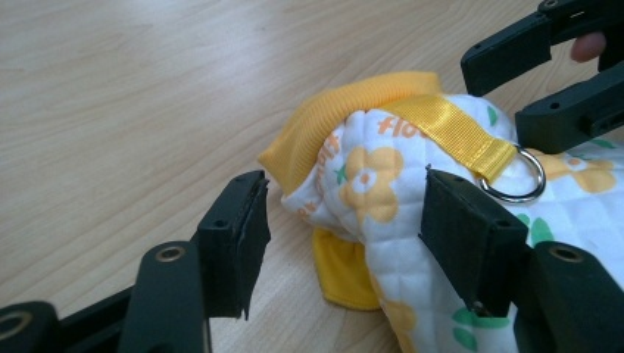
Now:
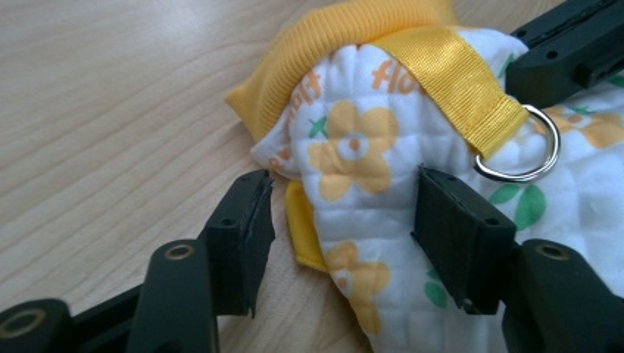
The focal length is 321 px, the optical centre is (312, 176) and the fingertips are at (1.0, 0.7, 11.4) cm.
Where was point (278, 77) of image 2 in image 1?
[306, 141]
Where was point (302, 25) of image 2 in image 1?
[320, 101]
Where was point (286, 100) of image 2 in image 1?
[313, 161]
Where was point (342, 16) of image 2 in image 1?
[352, 92]
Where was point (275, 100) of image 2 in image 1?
[304, 161]
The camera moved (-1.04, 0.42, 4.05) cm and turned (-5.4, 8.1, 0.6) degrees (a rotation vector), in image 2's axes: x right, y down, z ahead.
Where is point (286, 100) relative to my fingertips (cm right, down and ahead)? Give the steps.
Same point in image 1: (313, 161)
Lens distortion: small
Without the rotation = (313, 161) rotated by (5.4, -8.1, -0.6) degrees = (267, 130)
Parallax in y = 130 - 100 = 30 px
Pixels from centre = 130 - 176 = -46 px
Depth = (focal length · move down - pixels from centre · move ahead) / parallax = (321 · 0.42 - (-46) · 4.05) / 30 = (134.82 - (-186.3)) / 30 = 321.12 / 30 = 10.7 cm
Right of the camera = (x - centre x) · depth / focal length = (286 - 312) · 10.7 / 321 = -0.9 cm
Down from the camera = (y - centre y) · depth / focal length = (100 - 176) · 10.7 / 321 = -2.5 cm
Offset = (right, down, depth) - fingertips = (-0.9, -2.5, 10.7) - (1.0, 0.7, 11.4) = (-1.9, -3.2, -0.7) cm
Between the fingers? no
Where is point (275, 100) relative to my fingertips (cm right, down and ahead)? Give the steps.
Same point in image 1: (304, 161)
Lens distortion: small
Without the rotation = (304, 161) rotated by (5.4, -8.1, -0.6) degrees = (257, 130)
Parallax in y = 130 - 100 = 30 px
Pixels from centre = 130 - 176 = -46 px
Depth = (focal length · move down - pixels from centre · move ahead) / parallax = (321 · 0.42 - (-46) · 4.05) / 30 = (134.82 - (-186.3)) / 30 = 321.12 / 30 = 10.7 cm
Right of the camera = (x - centre x) · depth / focal length = (275 - 312) · 10.7 / 321 = -1.2 cm
Down from the camera = (y - centre y) · depth / focal length = (100 - 176) · 10.7 / 321 = -2.5 cm
Offset = (right, down, depth) - fingertips = (-1.2, -2.5, 10.7) - (1.0, 0.7, 11.4) = (-2.2, -3.2, -0.7) cm
Between the fingers? no
